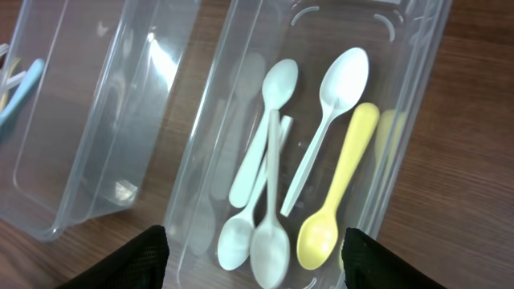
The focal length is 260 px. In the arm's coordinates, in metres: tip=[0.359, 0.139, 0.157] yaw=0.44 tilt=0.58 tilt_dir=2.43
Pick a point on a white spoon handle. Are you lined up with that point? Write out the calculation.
White spoon handle: at (299, 181)
Going straight down, the gripper lands at: (299, 195)
Offset right in the picture ≈ 0.000 m
Offset up in the picture ≈ 0.014 m
Picture right, in the arm's axes = (cos(yaw), sin(yaw)) = (cos(0.44), sin(0.44)) = (0.905, 0.426)
Picture up, in the arm's axes = (-sin(yaw), cos(yaw)) = (-0.426, 0.905)
Move = offset right × picture right + offset up × picture up = 0.000 × (0.905, 0.426) + 0.014 × (-0.426, 0.905) = (-0.006, 0.013) m
Target = tip + move = (0.359, 0.139) + (-0.006, 0.013) = (0.353, 0.152) m
Distance to move = √((-0.006)² + 0.013²) = 0.014 m
Lined up (within 0.02 m)? 0.014 < 0.02, so yes
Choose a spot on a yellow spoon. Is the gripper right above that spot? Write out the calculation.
Yellow spoon: at (318, 231)
Going straight down, the gripper lands at: (299, 195)
Offset right in the picture ≈ 0.018 m
Offset up in the picture ≈ -0.030 m
Picture right, in the arm's axes = (cos(yaw), sin(yaw)) = (cos(0.44), sin(0.44)) = (0.905, 0.426)
Picture up, in the arm's axes = (-sin(yaw), cos(yaw)) = (-0.426, 0.905)
Move = offset right × picture right + offset up × picture up = 0.018 × (0.905, 0.426) + (-0.030) × (-0.426, 0.905) = (0.029, -0.019) m
Target = tip + move = (0.359, 0.139) + (0.029, -0.019) = (0.388, 0.120) m
Distance to move = √(0.029² + (-0.019)²) = 0.035 m
Lined up (within 0.02 m)? 0.035 ≥ 0.02, so no
